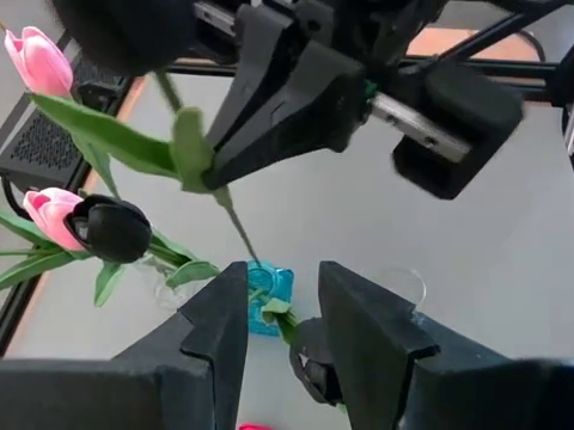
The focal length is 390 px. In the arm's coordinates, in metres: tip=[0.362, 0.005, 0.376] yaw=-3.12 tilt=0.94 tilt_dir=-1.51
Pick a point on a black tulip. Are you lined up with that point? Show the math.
Black tulip: pixel (108, 225)
Going straight down, the gripper lands at: (278, 426)
Gap right in the picture ~ -0.082 m
Gap up in the picture ~ 0.058 m
Picture right, in the arm's axes = (cos(yaw), sin(yaw)) = (cos(-3.12), sin(-3.12)) = (-1.000, -0.022)
Picture up, in the arm's axes = (-sin(yaw), cos(yaw)) = (0.022, -1.000)
Move = gap right * picture right + gap up * picture up = -0.082 * (-1.000, -0.022) + 0.058 * (0.022, -1.000) = (0.083, -0.056) m
Target = tip + move = (0.362, 0.005) + (0.083, -0.056) = (0.445, -0.051) m
Distance to move = sqrt(0.083**2 + (-0.056)**2) = 0.100 m
Lined up (within 0.02 m)? 0.100 >= 0.02, so no
